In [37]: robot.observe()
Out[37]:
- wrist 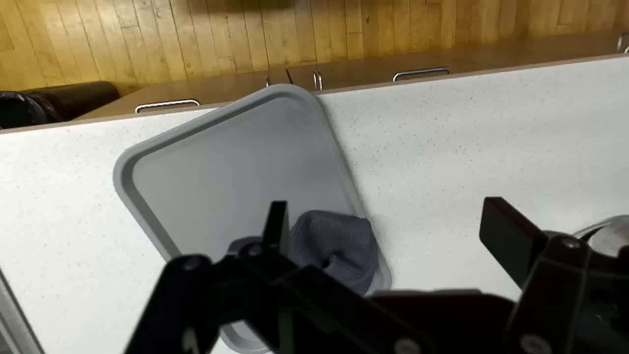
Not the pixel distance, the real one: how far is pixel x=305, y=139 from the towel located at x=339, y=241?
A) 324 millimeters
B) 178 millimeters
B
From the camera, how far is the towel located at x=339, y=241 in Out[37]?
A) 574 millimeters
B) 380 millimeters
A
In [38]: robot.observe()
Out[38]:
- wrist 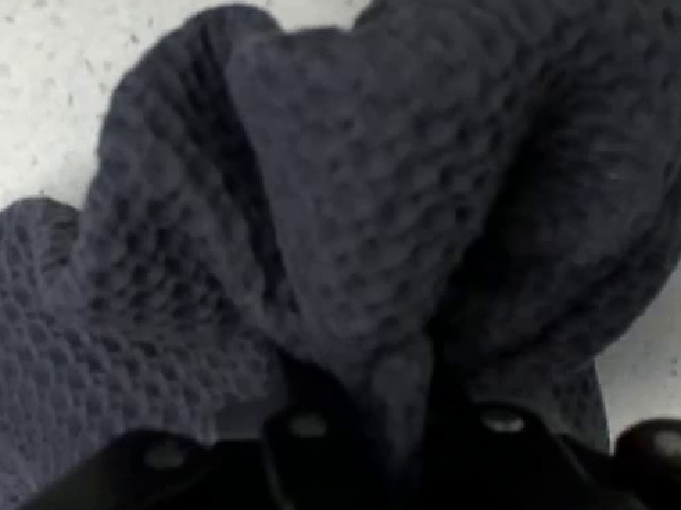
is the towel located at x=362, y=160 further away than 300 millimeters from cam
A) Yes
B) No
B
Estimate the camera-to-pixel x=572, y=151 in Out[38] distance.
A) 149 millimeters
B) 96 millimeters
A
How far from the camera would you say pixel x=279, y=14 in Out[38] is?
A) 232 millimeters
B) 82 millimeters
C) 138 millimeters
A
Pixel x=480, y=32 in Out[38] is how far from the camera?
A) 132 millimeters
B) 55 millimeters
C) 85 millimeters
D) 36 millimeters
A
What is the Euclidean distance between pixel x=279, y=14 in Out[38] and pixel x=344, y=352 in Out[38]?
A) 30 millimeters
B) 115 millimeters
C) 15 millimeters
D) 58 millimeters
B
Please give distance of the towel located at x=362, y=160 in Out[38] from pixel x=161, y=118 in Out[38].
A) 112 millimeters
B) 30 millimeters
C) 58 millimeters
B
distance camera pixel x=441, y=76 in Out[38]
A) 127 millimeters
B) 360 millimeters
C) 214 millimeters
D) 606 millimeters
A
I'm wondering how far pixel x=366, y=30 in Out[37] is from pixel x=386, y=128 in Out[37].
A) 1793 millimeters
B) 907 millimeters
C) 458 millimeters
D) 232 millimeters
B
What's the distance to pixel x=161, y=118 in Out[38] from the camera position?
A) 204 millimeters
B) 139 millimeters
B
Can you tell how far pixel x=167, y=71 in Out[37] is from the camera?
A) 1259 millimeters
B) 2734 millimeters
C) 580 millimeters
A
